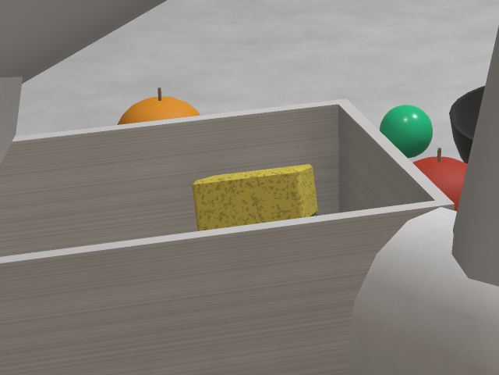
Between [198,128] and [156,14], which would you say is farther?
[156,14]

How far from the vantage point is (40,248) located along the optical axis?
125.2cm

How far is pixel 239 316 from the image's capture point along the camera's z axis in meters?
1.093

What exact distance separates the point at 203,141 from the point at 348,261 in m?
0.195

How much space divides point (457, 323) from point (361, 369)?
0.065m

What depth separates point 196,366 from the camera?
1.097 meters

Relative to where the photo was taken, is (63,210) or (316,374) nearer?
(316,374)

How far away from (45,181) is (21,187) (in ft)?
0.053

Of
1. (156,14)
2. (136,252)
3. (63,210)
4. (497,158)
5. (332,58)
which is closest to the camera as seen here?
(497,158)

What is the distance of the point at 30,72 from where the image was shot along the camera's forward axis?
2.617ft

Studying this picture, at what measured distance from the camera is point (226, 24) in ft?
6.129

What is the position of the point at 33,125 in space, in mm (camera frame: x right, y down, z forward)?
(-185, -53, 1605)

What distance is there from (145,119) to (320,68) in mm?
338

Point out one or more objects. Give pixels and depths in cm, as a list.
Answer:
- ball (408,129): 148.7 cm

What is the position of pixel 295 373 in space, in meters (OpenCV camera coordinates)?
(0.027, 0.110, 1.116)

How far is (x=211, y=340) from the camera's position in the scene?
1093 mm

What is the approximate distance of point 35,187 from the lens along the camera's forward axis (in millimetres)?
1236

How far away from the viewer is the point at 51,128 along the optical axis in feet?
5.239
